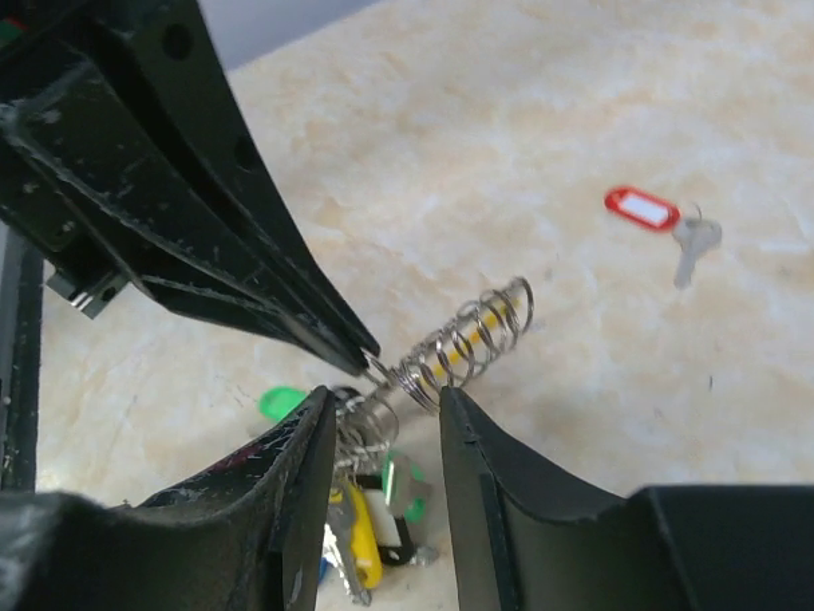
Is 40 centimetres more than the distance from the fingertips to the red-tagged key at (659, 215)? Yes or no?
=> yes
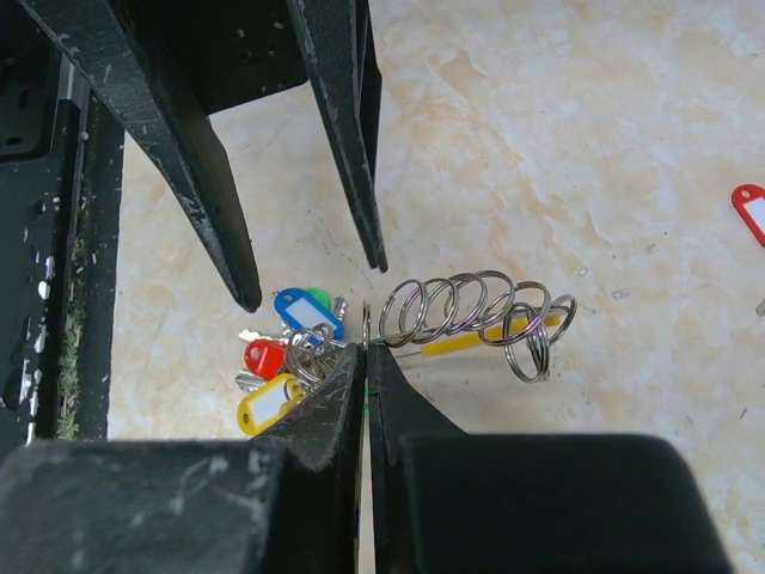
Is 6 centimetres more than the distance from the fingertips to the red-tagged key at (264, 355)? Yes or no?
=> no
